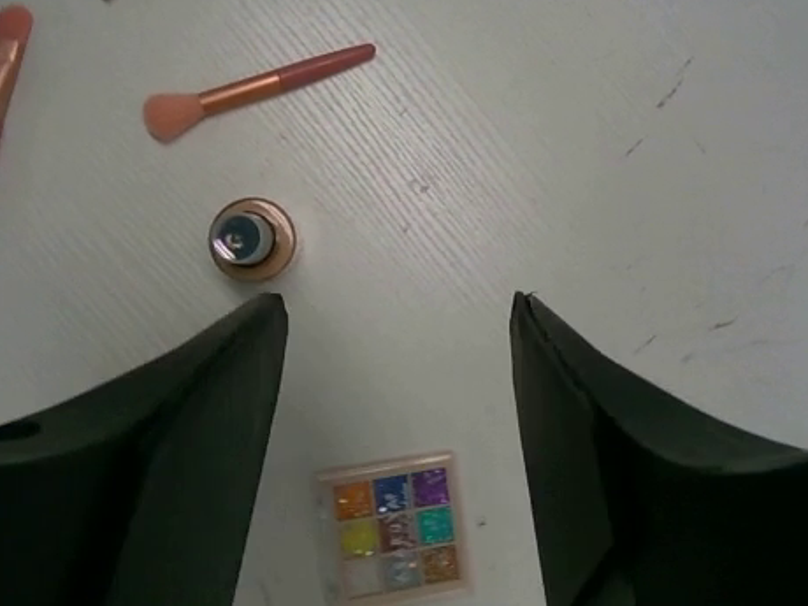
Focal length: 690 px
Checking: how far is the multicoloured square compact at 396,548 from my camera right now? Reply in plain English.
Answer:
The multicoloured square compact at 396,548 is at a depth of 33.8 centimeters.
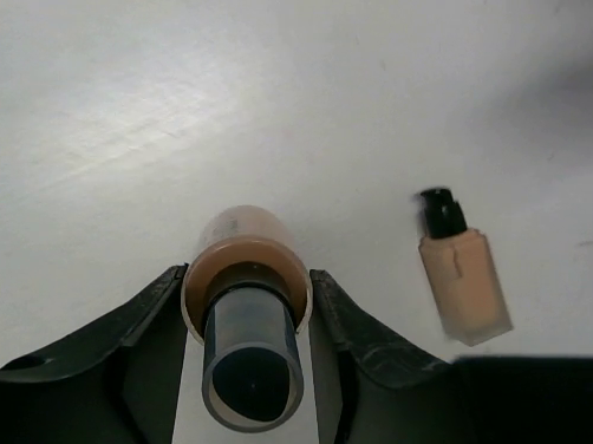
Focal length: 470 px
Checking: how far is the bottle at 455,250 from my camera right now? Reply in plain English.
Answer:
The bottle at 455,250 is at a depth of 28.1 centimeters.
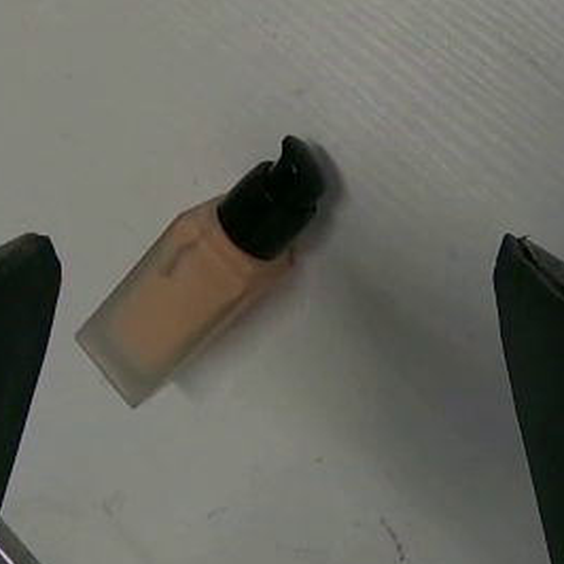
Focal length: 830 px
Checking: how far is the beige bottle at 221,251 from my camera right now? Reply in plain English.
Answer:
The beige bottle at 221,251 is at a depth of 24.1 centimeters.
